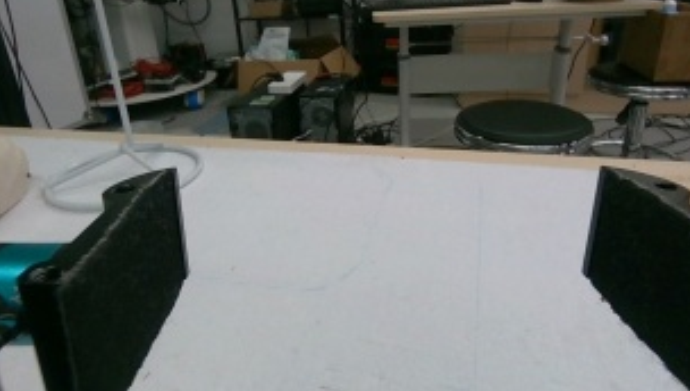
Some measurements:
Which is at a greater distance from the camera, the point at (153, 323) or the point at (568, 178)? Looks like the point at (568, 178).
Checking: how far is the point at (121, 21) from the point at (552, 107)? About 2589 millimeters, straight-line.
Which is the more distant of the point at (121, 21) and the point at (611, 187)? The point at (121, 21), by depth.
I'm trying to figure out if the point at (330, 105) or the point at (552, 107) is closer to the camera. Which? The point at (552, 107) is closest.
